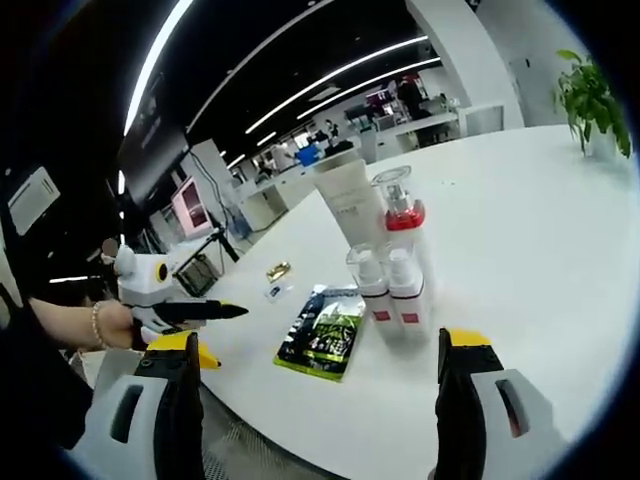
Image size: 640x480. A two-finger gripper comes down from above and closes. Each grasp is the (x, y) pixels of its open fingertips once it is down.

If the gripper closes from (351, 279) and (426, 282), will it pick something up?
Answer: Yes

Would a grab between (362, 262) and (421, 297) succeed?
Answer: No

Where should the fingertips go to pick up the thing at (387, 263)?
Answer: [[349, 279], [431, 279]]

